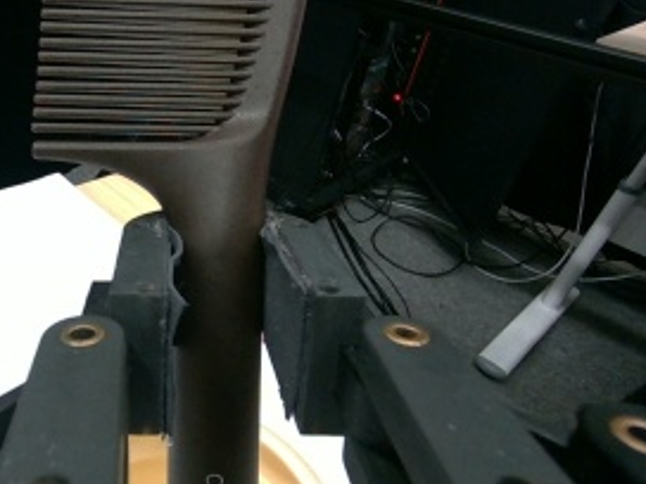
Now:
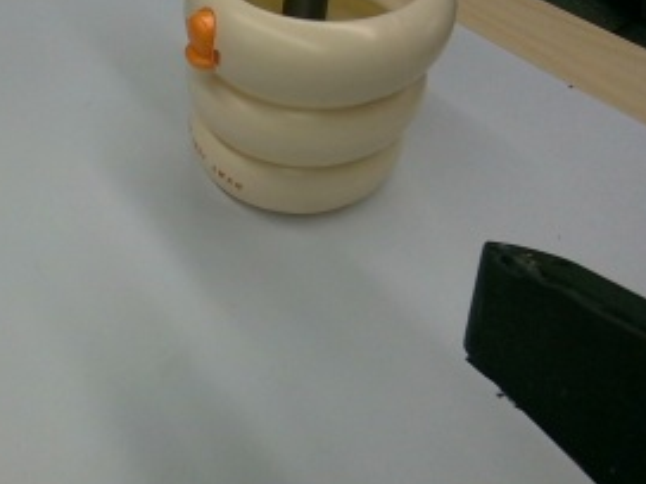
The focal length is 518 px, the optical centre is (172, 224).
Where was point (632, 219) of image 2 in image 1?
out of view
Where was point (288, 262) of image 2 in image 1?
out of view
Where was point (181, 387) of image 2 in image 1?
out of view
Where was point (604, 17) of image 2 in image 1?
[440, 258]
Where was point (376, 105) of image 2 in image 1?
out of view
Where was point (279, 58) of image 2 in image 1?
out of view
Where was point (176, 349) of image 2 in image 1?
out of view
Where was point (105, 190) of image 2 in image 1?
out of view
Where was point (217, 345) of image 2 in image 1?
out of view
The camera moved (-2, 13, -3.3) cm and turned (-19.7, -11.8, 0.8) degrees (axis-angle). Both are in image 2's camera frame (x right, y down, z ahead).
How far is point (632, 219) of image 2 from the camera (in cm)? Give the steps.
In image 1: out of view, so can't triangulate
Depth by eye ≈ 23.2 cm
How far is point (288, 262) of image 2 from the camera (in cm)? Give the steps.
In image 1: out of view, so can't triangulate
Depth by eye ≈ 23.3 cm
